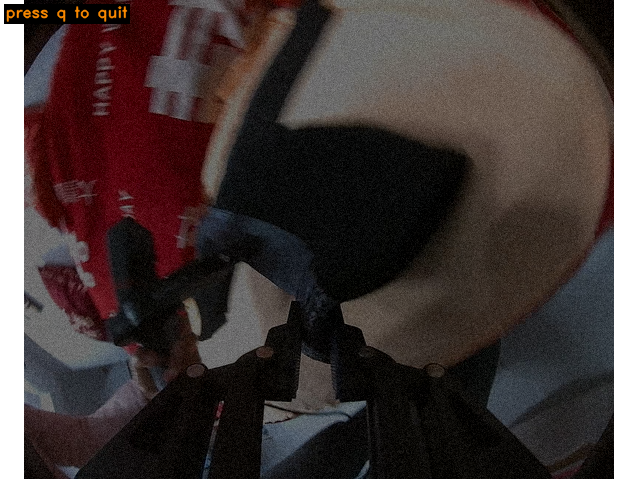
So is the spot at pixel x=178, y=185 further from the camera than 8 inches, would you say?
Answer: yes
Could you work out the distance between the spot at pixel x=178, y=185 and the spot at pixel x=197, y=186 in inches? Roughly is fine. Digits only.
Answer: 2
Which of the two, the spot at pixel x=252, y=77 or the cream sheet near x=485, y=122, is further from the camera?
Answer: spot at pixel x=252, y=77
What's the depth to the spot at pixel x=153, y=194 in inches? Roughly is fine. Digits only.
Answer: 17
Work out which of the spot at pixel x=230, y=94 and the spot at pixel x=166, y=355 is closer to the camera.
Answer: spot at pixel x=166, y=355
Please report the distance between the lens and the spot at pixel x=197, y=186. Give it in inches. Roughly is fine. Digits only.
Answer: 18
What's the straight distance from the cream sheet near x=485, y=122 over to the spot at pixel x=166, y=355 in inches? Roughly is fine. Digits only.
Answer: 13
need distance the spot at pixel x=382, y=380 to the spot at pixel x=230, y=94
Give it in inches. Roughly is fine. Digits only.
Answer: 18
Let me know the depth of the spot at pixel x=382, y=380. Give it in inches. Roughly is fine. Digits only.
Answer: 2
